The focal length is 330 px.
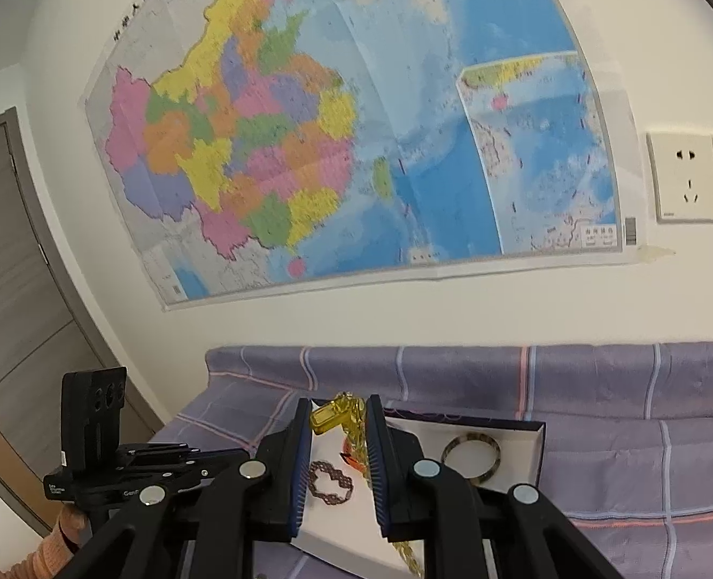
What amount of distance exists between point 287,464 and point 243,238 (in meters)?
0.450

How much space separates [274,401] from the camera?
0.474 meters

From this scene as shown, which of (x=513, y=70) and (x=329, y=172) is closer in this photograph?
(x=513, y=70)

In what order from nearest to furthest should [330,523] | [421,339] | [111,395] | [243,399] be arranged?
[111,395] → [330,523] → [421,339] → [243,399]

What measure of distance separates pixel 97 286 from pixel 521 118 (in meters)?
1.432

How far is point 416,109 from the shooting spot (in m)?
0.286

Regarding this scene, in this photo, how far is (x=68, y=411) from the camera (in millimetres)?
150

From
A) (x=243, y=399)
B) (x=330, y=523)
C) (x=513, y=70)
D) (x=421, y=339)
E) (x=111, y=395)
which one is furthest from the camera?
(x=243, y=399)

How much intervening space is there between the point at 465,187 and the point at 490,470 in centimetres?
27.3

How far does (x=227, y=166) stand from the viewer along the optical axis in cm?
42.5

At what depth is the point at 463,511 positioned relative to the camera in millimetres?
58

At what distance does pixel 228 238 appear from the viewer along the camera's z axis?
0.500 m

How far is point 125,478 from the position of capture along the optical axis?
0.155 m

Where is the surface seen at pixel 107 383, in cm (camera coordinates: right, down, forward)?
(-19.7, 6.9, 19.6)

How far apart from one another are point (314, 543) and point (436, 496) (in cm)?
27.2

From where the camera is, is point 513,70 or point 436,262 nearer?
point 513,70

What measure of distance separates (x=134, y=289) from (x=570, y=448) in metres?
1.050

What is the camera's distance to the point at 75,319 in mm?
1030

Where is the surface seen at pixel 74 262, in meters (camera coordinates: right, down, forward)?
(-1.222, -0.164, 1.042)

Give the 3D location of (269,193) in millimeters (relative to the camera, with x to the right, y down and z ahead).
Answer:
(-115, -132, 418)

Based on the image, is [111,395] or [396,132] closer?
[111,395]

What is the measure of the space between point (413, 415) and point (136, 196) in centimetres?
68.9

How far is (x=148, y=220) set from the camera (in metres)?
0.597
